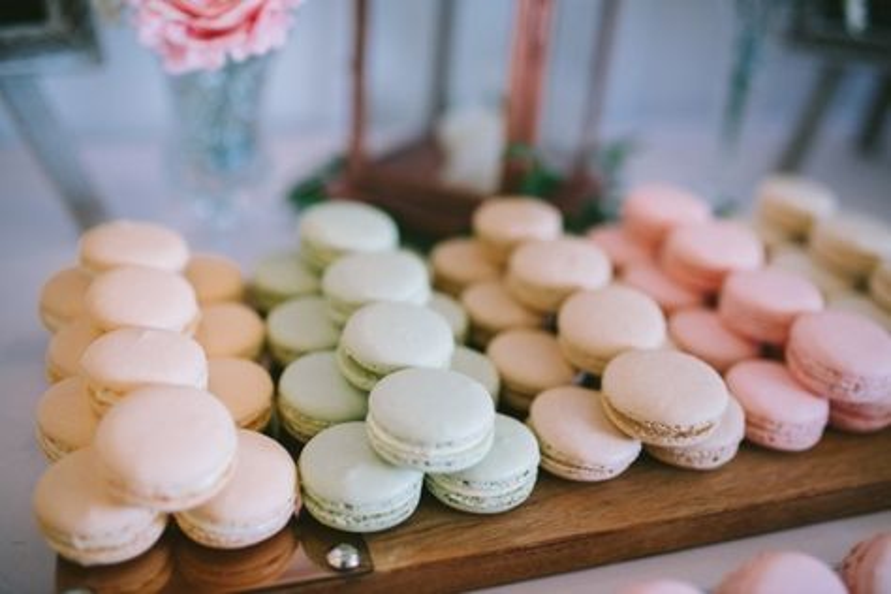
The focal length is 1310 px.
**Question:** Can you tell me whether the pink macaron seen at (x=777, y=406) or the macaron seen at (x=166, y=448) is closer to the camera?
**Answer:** the macaron

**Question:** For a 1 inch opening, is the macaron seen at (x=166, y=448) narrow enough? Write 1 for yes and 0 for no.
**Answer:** 0

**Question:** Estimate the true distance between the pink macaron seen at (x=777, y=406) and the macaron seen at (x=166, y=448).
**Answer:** approx. 226 millimetres

